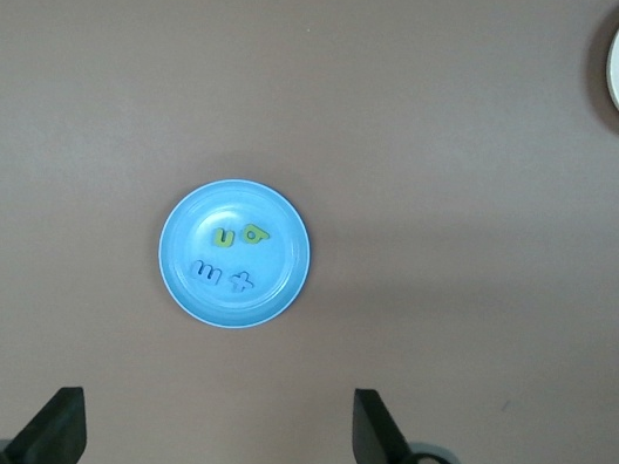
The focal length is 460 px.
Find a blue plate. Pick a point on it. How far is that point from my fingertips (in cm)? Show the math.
Where the fingertips would meet: at (219, 414), depth ≈ 16.4 cm
Blue plate: at (220, 203), depth ≈ 61.3 cm
Forward = object depth - fingertip depth = 61.3 - 16.4 = 44.9 cm
Right of the fingertips ≈ -2.6 cm
Down from the fingertips ≈ -11.6 cm
Straight-line distance = sqrt(forward^2 + right^2 + down^2) = sqrt(44.9^2 + (-2.6)^2 + (-11.6)^2) = 46.4 cm
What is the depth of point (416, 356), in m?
0.65
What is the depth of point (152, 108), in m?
0.60
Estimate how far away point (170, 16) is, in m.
0.59
